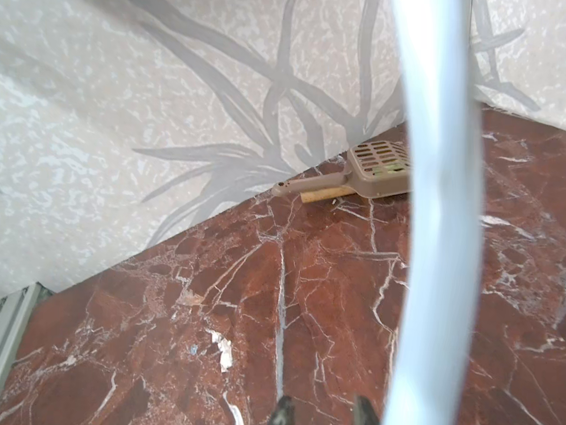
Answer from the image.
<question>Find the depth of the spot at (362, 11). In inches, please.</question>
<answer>Close to 18 in.</answer>
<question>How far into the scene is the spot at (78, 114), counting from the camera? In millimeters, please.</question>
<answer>The camera is 424 mm from the spot at (78, 114).</answer>
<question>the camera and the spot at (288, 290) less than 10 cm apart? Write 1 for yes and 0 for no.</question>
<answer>0</answer>
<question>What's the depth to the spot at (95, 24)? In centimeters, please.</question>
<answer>39 cm or so.</answer>
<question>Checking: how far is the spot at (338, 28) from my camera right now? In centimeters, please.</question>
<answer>The spot at (338, 28) sits about 46 cm away.</answer>
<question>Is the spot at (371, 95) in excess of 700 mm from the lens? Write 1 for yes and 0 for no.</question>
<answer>0</answer>
